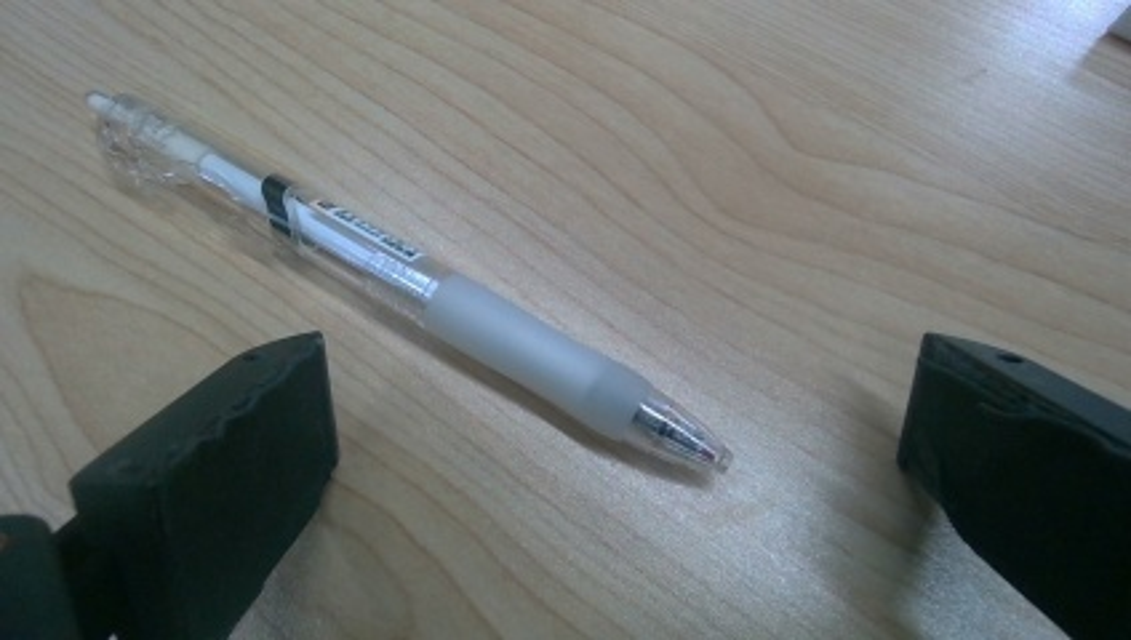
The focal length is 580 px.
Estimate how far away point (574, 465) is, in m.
0.10
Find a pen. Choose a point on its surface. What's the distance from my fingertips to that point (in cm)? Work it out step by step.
Where the fingertips would meet: pixel (610, 353), depth ≈ 11.2 cm
Pen: pixel (156, 150), depth ≈ 11.8 cm
Ahead = object depth − fingertip depth = 11.8 − 11.2 = 0.6 cm
Right of the fingertips ≈ -9.3 cm
Down from the fingertips ≈ -4.1 cm
Total distance = √(ahead² + right² + down²) = √(0.6² + (-9.3)² + (-4.1)²) = 10.2 cm
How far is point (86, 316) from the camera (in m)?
0.11
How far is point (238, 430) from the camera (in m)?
0.06
